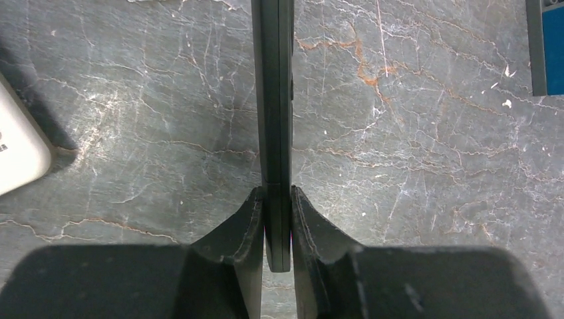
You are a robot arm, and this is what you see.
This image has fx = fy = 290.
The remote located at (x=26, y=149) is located 106 mm from the end effector's fingertips.
